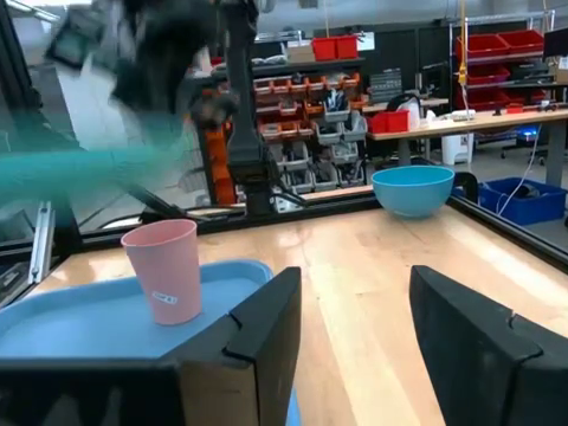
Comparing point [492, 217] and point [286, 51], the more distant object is point [286, 51].
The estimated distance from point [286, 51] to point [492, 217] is 1.93 m.
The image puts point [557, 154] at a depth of 2.93 m.
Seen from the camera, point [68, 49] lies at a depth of 0.34 m.
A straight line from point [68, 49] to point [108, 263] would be 0.41 m long.
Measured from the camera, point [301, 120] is 2.37 m away.
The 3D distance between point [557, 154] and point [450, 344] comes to 3.65 m.
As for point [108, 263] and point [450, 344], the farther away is point [108, 263].
